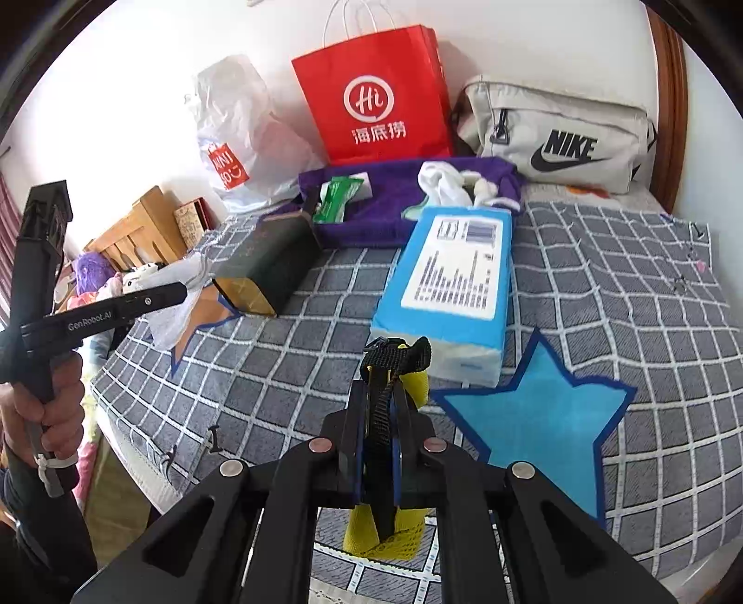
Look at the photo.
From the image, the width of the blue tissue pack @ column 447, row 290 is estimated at nine centimetres.
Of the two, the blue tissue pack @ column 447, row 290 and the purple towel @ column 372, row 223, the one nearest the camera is the blue tissue pack.
